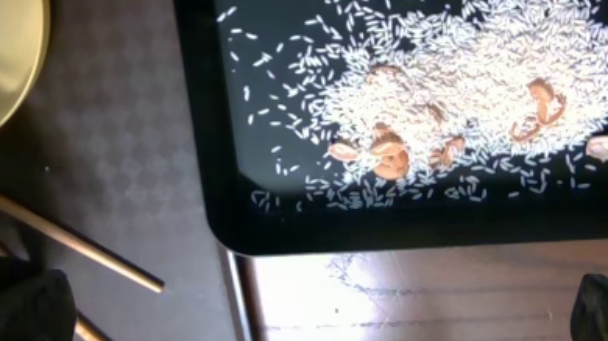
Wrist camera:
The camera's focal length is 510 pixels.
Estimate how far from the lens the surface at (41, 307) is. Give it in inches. The camera is 3.4in from the surface at (41, 307).
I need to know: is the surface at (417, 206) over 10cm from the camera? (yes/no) yes
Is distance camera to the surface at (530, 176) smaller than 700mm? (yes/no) yes
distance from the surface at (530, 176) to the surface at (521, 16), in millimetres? My estimate is 93mm.
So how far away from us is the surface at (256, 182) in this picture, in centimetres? Approximately 31.8cm.
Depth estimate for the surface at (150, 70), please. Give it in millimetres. Depth: 305mm.
